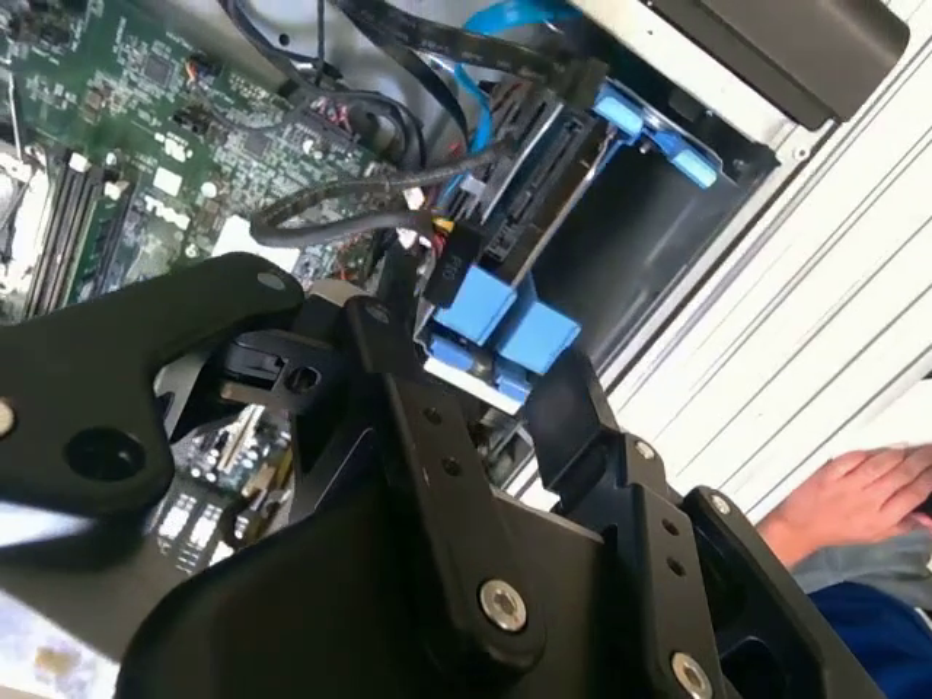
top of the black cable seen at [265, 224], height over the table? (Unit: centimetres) 19.5 cm
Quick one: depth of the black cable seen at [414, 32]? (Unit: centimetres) 14.8 cm
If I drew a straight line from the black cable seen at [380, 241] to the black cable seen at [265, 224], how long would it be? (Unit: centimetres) 12.8 cm
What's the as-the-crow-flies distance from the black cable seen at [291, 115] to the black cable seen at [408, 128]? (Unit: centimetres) 6.3 cm
